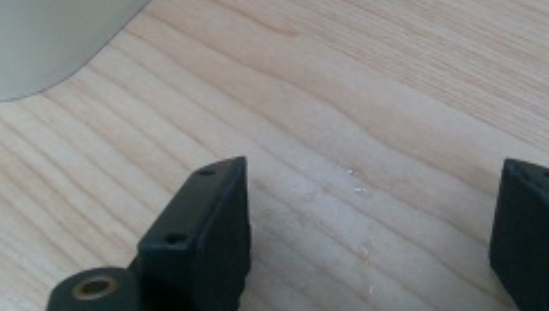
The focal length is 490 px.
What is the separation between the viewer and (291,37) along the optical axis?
0.471 feet

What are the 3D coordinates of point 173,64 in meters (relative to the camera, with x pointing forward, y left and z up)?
(0.141, 0.027, 0.025)

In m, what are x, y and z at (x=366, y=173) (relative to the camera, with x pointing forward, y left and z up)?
(0.117, -0.022, -0.004)

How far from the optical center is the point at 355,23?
0.474 ft

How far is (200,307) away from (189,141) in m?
0.066

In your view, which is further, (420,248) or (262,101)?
(262,101)

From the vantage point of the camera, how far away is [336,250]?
10.8 cm

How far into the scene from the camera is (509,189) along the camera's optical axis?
0.083 metres

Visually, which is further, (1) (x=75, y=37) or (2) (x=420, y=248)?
(1) (x=75, y=37)

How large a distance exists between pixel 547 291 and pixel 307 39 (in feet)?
0.312

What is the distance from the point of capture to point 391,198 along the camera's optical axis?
113mm

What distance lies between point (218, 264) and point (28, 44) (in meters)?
0.085

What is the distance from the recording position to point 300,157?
0.121 metres

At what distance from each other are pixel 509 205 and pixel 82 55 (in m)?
0.116

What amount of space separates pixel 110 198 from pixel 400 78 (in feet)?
0.262

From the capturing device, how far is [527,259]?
0.077m

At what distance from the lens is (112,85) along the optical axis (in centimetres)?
14.0

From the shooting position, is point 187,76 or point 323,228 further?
point 187,76

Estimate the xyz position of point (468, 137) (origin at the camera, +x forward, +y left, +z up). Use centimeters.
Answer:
(12.0, -4.9, 0.5)

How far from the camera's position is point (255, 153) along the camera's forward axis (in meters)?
0.123

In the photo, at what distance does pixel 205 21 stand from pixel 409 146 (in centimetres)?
7.1
